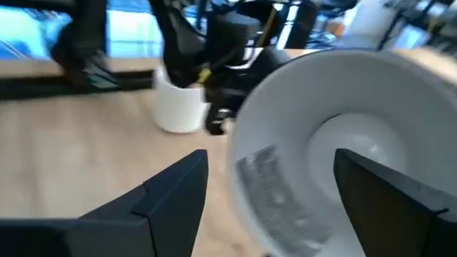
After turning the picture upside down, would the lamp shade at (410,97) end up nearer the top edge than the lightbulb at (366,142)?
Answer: no
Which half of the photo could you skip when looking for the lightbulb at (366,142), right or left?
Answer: left
